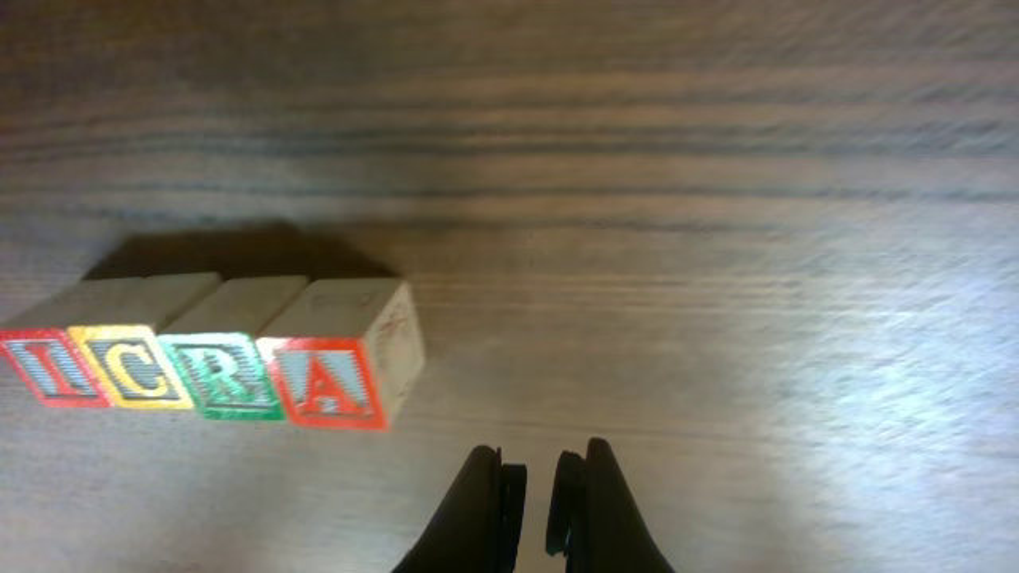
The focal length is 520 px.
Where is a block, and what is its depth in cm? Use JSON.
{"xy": [341, 349], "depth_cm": 12.7}
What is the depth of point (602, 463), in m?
0.078
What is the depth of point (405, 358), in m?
0.149
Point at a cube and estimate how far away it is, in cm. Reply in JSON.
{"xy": [115, 331], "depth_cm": 14.1}
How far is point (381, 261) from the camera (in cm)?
14.8
